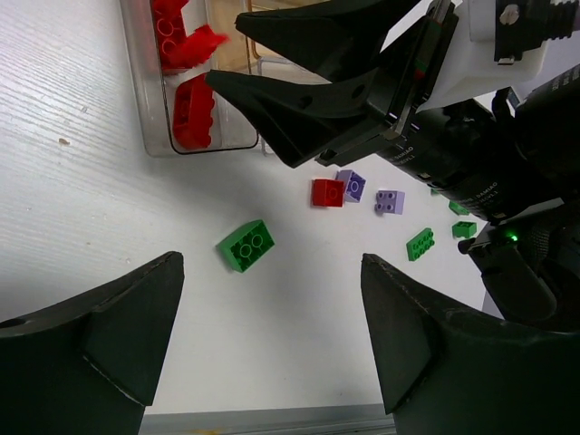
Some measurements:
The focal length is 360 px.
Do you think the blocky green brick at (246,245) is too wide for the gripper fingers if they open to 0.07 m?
Nope.
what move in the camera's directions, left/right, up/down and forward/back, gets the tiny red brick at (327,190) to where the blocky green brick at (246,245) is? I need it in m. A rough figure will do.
Left by 0.09 m, down by 0.06 m, back by 0.07 m.
